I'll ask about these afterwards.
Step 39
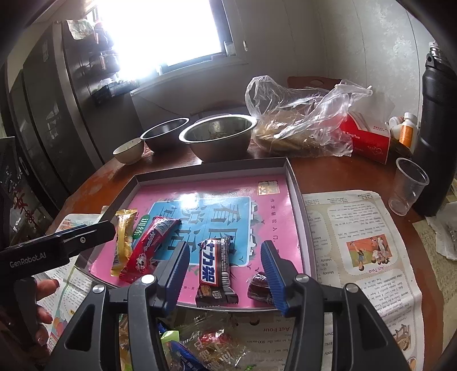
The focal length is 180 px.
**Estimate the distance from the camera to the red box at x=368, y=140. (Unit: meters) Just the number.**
0.266

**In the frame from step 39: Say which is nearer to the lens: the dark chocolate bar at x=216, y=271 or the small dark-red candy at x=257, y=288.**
small dark-red candy

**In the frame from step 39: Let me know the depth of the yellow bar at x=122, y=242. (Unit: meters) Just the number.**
0.198

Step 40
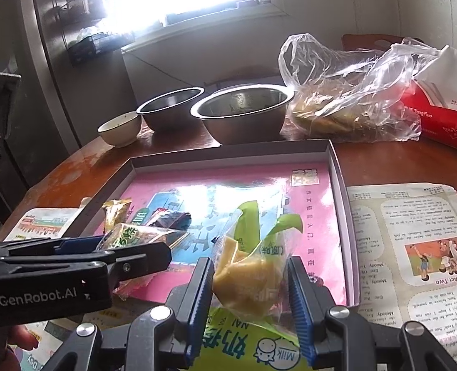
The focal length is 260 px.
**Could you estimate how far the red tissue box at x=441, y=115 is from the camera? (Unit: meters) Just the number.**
0.286

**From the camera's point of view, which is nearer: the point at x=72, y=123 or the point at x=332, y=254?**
point at x=332, y=254

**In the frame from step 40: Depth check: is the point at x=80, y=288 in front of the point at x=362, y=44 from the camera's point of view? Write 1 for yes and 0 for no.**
1

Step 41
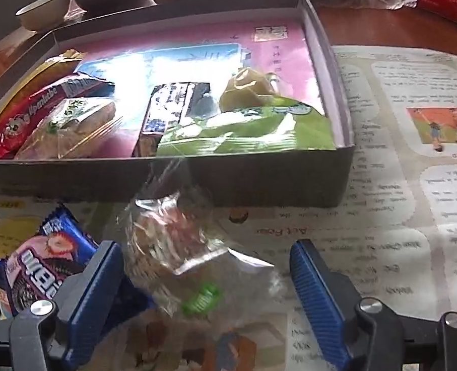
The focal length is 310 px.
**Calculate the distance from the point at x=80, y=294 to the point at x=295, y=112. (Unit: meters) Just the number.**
0.114

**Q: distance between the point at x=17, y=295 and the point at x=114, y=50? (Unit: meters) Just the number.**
0.263

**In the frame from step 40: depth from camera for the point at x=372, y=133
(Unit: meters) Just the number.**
0.347

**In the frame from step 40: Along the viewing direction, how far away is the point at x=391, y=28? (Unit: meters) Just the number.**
0.960

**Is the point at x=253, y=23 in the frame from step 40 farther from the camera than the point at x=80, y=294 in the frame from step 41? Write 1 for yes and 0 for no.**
1

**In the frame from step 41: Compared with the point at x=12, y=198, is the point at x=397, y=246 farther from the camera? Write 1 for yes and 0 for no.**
0

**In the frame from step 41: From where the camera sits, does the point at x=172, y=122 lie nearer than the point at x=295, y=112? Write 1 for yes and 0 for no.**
0

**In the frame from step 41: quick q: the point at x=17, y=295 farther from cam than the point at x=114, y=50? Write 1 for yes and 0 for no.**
0

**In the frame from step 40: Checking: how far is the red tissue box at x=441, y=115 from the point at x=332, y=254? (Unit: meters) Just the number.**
0.311

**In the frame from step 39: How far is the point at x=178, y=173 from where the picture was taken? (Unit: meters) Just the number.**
0.316

